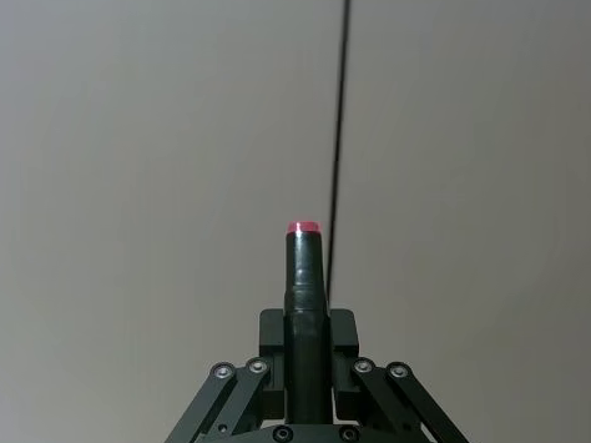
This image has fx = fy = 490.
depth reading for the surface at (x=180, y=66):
29.4 centimetres
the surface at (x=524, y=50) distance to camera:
27.9 centimetres
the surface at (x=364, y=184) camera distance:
30.9 centimetres
